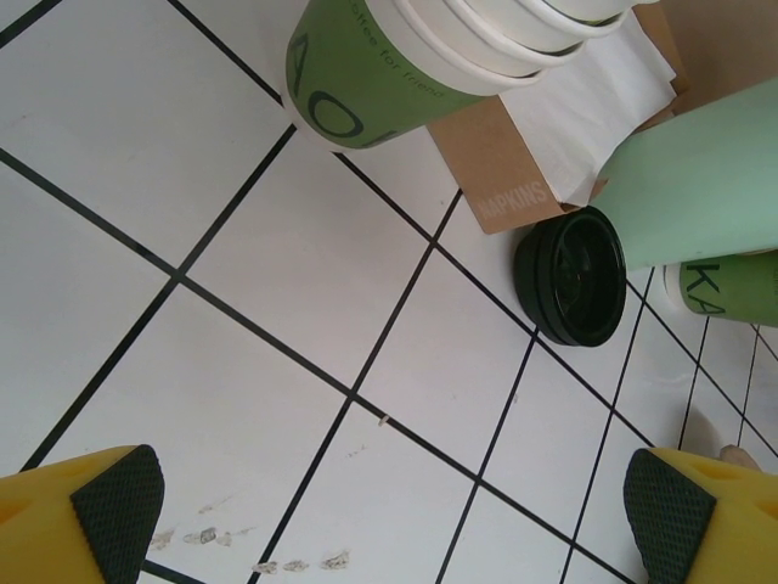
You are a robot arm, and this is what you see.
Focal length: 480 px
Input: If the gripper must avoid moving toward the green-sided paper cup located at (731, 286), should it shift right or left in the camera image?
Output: left
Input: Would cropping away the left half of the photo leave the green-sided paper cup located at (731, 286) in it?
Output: yes
